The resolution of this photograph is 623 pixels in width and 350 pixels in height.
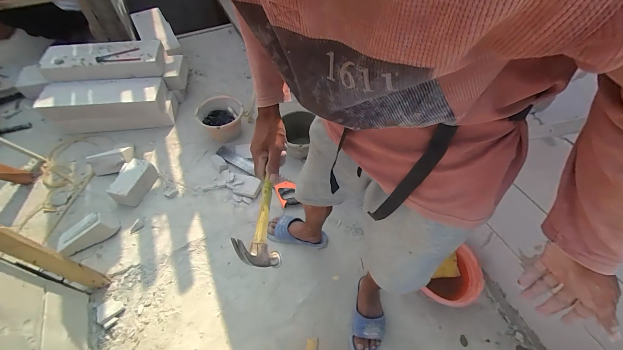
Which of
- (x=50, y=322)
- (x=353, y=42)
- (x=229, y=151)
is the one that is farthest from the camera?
(x=229, y=151)

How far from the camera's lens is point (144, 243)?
3.574 ft

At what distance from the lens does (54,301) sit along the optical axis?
0.79m

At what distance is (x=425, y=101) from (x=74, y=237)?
4.174 ft

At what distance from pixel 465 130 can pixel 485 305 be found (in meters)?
0.93

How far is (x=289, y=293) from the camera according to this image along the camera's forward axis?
40.54 inches

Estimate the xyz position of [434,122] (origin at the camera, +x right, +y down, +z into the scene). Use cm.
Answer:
(13.8, -6.0, 30.9)

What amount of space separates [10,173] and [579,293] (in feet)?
5.69

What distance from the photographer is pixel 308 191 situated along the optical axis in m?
0.71

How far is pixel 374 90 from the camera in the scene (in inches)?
7.99

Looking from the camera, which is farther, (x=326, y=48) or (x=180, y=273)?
(x=180, y=273)

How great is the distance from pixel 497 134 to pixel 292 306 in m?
0.90

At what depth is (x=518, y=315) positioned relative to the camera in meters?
0.94

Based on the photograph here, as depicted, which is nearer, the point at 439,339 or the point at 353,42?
the point at 353,42

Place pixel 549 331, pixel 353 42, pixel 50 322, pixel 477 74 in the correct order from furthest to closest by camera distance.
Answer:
pixel 549 331 > pixel 50 322 > pixel 477 74 > pixel 353 42

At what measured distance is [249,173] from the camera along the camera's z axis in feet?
4.22

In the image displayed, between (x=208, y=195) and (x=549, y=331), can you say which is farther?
(x=208, y=195)

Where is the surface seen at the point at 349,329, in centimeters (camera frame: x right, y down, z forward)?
(13.2, 53.2, 95.3)

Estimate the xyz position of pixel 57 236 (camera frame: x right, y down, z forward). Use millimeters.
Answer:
(-936, 228, 1003)

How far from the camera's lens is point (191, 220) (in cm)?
114.6

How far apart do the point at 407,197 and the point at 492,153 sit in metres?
0.14

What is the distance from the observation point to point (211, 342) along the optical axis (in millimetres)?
930

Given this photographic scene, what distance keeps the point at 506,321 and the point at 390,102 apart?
3.509 feet
